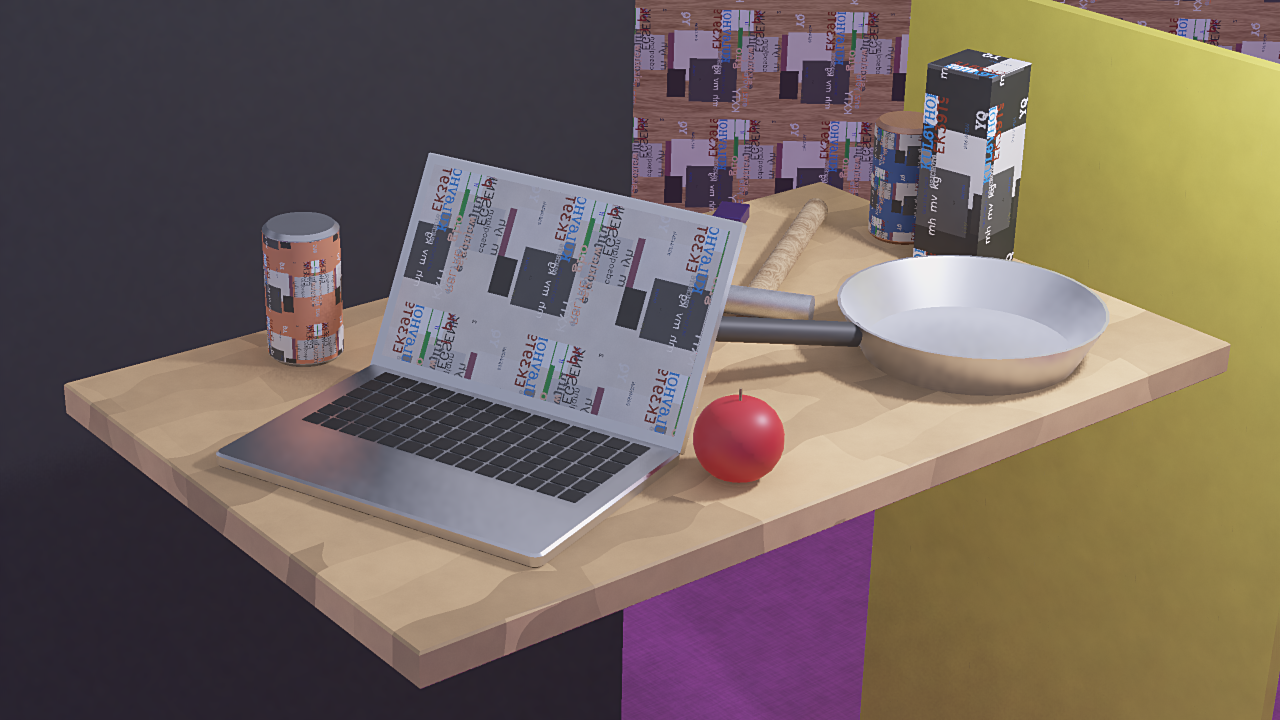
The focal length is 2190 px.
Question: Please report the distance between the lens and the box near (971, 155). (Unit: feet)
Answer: The camera is 6.8 feet from the box near (971, 155).

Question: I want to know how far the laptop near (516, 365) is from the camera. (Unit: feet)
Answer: 5.9 feet or so.

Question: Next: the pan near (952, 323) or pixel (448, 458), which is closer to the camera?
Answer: Pretty sure it's pixel (448, 458).

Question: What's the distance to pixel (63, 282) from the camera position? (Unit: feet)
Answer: Pixel (63, 282) sits about 7.2 feet away.

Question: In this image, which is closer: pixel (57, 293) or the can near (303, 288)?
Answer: I'd say the can near (303, 288).

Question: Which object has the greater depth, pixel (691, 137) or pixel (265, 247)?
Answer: Pixel (691, 137) is farther.

